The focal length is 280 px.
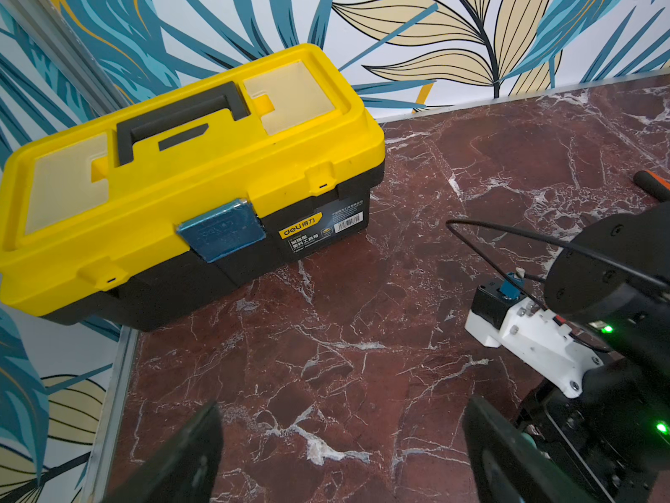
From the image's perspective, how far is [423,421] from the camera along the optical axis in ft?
0.969

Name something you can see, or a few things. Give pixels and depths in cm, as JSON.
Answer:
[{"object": "black handle", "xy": [185, 114], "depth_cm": 29.2}]

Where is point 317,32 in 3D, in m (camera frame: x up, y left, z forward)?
(0.308, 0.026, 0.425)

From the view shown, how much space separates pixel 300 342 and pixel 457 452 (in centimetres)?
19.8

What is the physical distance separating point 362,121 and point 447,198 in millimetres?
218

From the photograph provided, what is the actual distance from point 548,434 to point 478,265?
8.41 inches

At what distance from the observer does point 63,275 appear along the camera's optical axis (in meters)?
0.239

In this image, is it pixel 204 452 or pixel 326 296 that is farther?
pixel 326 296

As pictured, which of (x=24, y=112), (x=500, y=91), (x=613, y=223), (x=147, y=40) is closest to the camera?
(x=613, y=223)

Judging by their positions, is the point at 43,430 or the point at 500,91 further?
the point at 500,91

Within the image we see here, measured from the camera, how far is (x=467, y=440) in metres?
0.092

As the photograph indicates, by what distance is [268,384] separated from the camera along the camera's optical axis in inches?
13.01

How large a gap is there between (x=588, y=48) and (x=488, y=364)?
56.5 centimetres

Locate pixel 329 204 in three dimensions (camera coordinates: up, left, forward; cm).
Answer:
(5.1, 0.6, 32.6)

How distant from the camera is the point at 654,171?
0.403 meters

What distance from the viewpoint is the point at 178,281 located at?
12.10 inches

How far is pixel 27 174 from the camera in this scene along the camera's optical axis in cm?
27.3

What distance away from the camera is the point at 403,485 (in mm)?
273
